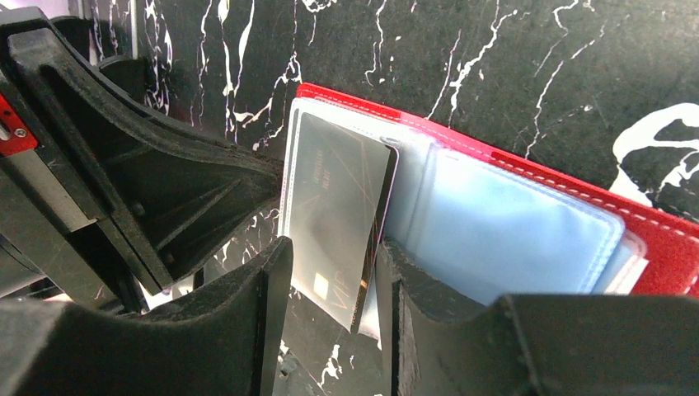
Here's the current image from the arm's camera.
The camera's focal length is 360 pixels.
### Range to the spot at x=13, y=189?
0.092 metres.

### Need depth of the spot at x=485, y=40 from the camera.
0.114 metres.

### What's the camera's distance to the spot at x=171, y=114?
0.290 metres.

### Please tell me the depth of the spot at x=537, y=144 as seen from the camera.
0.110 metres.

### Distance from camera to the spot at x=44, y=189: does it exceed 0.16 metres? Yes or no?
No.

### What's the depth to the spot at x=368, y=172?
0.136 metres.

